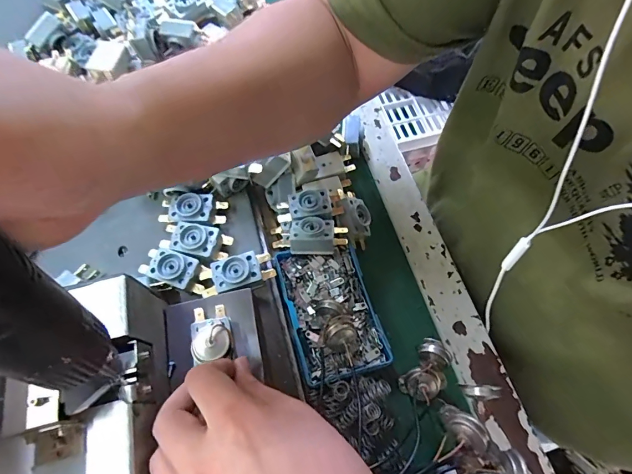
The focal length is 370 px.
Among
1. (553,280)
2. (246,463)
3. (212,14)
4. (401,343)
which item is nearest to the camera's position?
(246,463)

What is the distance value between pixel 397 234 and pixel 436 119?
43.4 cm

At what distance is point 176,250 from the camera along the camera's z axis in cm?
30.6

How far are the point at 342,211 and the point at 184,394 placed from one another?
0.201 m

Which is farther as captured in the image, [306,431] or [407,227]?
[407,227]

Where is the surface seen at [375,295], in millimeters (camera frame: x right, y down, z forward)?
(53, 52, 336)

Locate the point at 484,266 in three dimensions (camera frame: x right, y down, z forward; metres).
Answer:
(0.153, 0.027, 0.343)

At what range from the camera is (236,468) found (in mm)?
167

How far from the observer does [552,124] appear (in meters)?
0.240

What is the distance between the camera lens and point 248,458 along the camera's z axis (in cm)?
16.9

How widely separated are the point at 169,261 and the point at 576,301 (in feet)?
0.996

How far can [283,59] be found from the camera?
219mm

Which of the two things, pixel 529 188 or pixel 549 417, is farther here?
pixel 549 417

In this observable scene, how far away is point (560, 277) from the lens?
0.892 ft

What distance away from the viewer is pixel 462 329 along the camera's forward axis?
32.6 centimetres

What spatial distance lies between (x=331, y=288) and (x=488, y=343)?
142 millimetres

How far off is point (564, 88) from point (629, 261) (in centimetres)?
10.6

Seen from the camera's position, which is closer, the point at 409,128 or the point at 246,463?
the point at 246,463

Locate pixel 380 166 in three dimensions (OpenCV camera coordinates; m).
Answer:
(0.068, -0.075, 0.399)

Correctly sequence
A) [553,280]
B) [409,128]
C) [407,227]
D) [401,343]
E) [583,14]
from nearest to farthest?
[583,14], [553,280], [401,343], [407,227], [409,128]

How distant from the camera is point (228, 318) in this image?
272 mm

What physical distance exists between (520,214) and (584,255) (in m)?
0.058

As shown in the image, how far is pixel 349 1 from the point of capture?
25.3 cm
